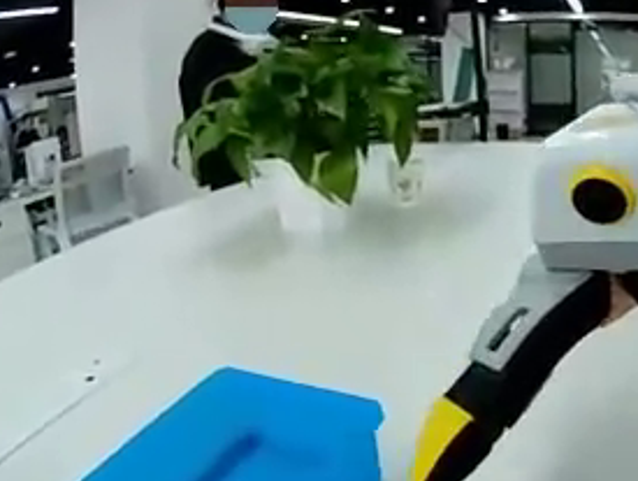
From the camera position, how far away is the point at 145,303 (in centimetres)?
59.9

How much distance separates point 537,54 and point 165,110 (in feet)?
13.960

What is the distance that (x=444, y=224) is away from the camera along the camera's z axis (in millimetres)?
740

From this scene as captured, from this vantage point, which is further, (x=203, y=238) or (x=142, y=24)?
(x=142, y=24)

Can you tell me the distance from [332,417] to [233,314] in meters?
0.281

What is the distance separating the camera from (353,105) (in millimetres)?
657

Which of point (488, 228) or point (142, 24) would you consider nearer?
point (488, 228)

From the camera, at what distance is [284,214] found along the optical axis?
80.1 cm

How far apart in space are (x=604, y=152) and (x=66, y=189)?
2620mm

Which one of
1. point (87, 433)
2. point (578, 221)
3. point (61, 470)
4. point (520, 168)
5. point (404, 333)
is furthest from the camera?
point (520, 168)

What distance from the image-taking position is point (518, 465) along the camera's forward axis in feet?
0.797

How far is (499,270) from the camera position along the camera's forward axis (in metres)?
0.531

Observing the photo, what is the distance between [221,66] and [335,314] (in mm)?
1220

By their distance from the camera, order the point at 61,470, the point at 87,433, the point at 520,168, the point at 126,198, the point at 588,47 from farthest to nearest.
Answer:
the point at 588,47 > the point at 126,198 > the point at 520,168 > the point at 87,433 > the point at 61,470

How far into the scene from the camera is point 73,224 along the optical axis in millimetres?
2380

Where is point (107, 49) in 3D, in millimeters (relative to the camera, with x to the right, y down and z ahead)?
(-1571, -1319, 3061)

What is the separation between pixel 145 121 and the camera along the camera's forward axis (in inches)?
117.86

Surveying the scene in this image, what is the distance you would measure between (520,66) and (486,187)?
16.375ft

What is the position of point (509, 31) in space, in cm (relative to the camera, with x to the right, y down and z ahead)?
(207.5, -251.9, 508.3)

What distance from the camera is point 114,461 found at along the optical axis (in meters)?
0.231

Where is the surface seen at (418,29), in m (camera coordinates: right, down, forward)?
(1.006, -2.428, 5.162)

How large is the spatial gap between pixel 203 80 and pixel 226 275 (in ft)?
3.364

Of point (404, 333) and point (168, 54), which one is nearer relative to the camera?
point (404, 333)
